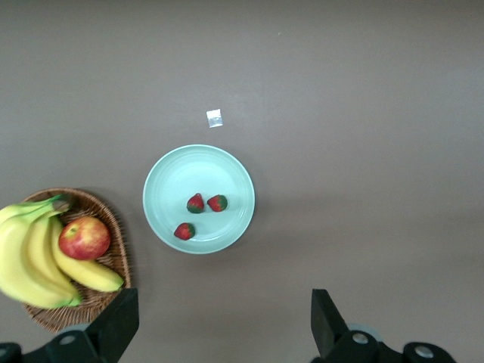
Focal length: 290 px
In this image, the mint-green plate at pixel (192, 169) sits on the gripper's left.
Distance from the fingertips to the red strawberry at pixel (185, 231): 37cm.
Only counting the approach direction, the mint-green plate at pixel (192, 169) is forward of the fingertip plane by 37cm.
The up/down offset of the mint-green plate at pixel (192, 169) from the tool axis, in the end effector's frame, is 6cm up.
